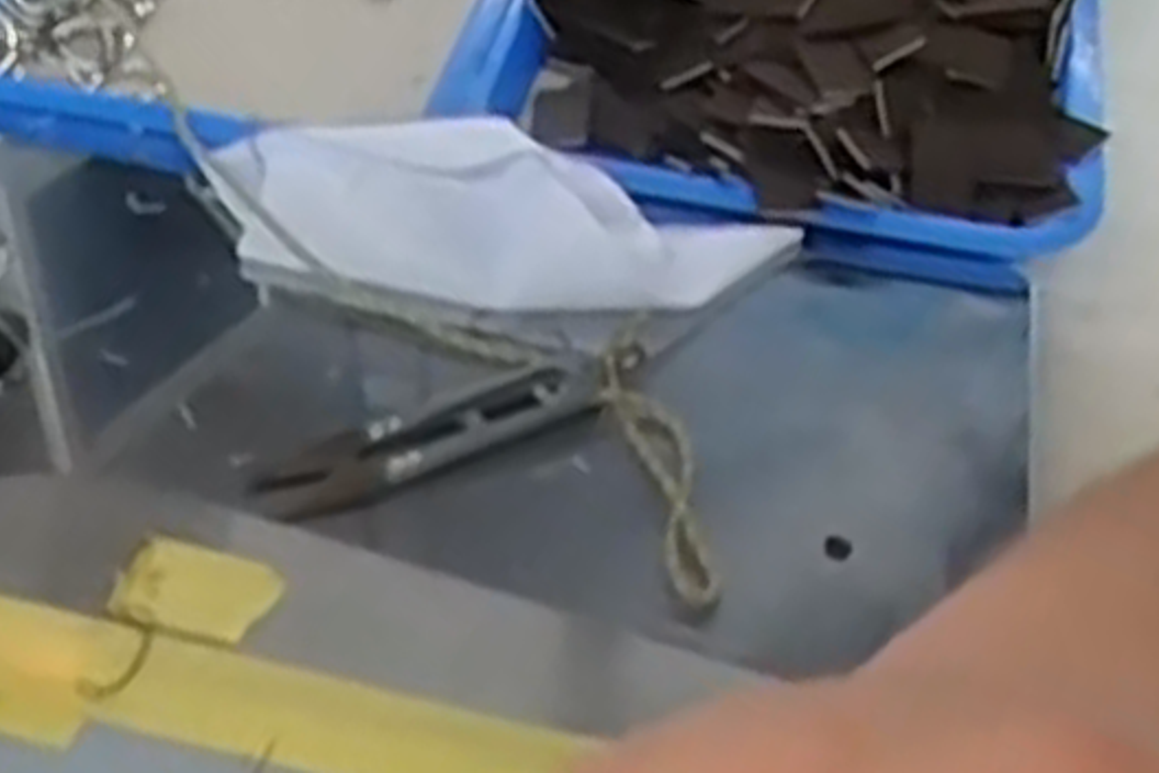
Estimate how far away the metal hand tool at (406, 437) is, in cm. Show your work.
Edge pixels: (252, 506), (586, 381)
Physical size across the view ~ 10.0 cm
Apparent size = sqrt((586 - 252)**2 + (506 - 381)**2) = 357 px
Focal length ~ 1620 px
Distance from the camera = focal length * physical size / apparent size = 1620 * 10.0 / 357 = 45.4 cm
